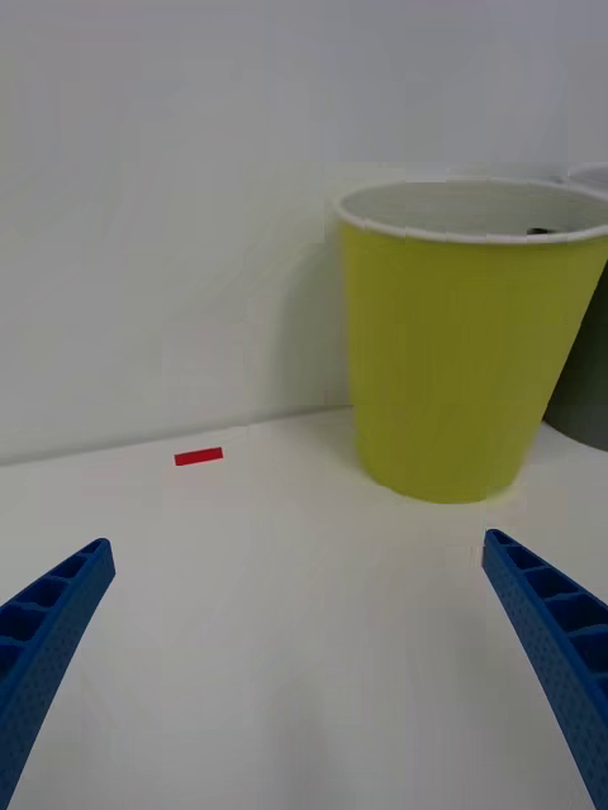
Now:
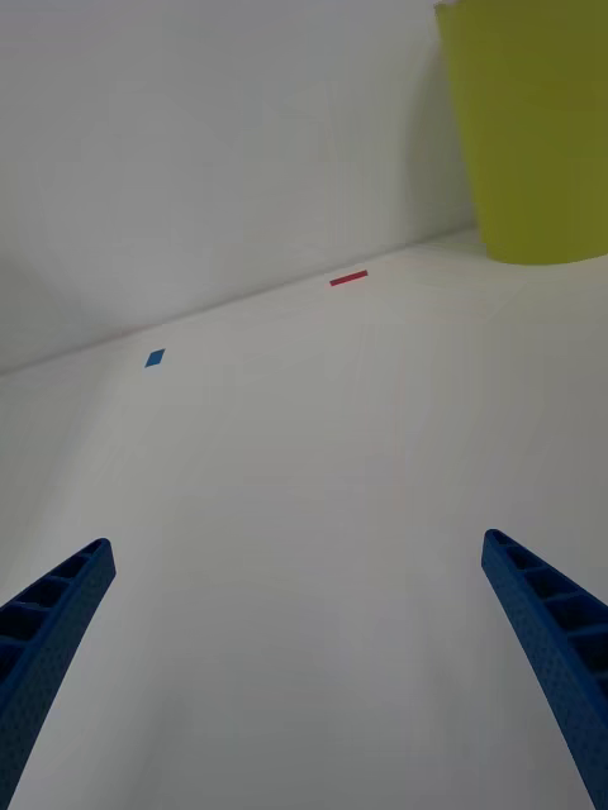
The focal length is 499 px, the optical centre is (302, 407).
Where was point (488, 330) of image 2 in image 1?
[359, 612]
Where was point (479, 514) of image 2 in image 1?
out of view
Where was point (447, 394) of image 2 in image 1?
[309, 746]
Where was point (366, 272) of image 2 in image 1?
[220, 449]
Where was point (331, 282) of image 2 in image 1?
[175, 455]
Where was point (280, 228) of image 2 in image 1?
[115, 384]
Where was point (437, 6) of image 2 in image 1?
[339, 216]
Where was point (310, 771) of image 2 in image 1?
out of view
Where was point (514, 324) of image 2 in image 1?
[389, 608]
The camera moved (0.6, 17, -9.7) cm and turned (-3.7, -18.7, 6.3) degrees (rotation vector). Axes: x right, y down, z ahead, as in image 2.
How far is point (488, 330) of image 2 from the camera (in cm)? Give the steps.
Match in image 1: (359, 612)
Lens distortion: small
Corrected for the turn = (359, 612) rotated by (3.7, 18.7, -6.3) degrees = (556, 577)
Parallax in y = 577 - 330 = 247 px
Pixels from centre = 577 - 407 = 170 px
Depth = (focal length * move down - pixels from centre * move ahead) / parallax = (499 * 17 - 170 * (-9.7)) / 247 = (8483 - (-1649)) / 247 = 10132 / 247 = 41.0 cm
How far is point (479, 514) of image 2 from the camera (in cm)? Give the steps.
Match in image 1: out of view, so can't triangulate
Depth by eye: about 26.5 cm
